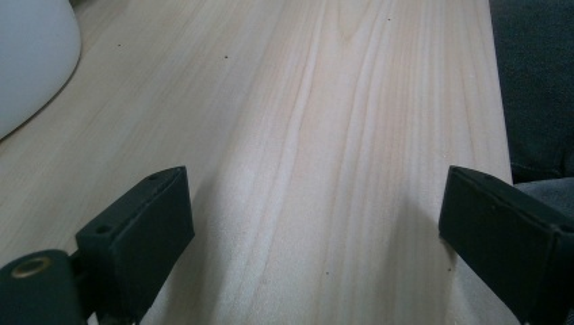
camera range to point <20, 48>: 106 mm
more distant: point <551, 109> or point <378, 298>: point <551, 109>
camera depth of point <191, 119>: 122 mm
